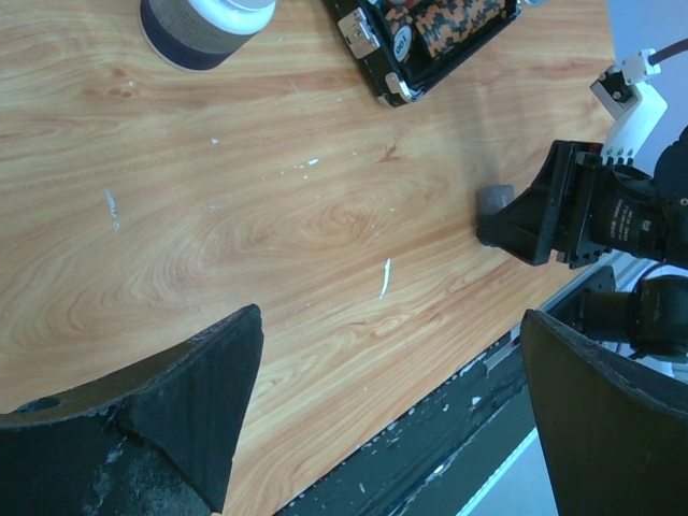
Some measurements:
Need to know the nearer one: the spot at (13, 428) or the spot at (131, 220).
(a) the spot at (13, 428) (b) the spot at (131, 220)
(a) the spot at (13, 428)
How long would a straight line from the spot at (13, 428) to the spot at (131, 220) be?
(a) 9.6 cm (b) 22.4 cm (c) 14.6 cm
(b) 22.4 cm
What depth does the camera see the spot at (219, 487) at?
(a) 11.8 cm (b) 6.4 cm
(a) 11.8 cm
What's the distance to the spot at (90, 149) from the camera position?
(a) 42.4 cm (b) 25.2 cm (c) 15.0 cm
(b) 25.2 cm
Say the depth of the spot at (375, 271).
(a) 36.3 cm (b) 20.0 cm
(a) 36.3 cm
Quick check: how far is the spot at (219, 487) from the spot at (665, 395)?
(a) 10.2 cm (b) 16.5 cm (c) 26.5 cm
(a) 10.2 cm
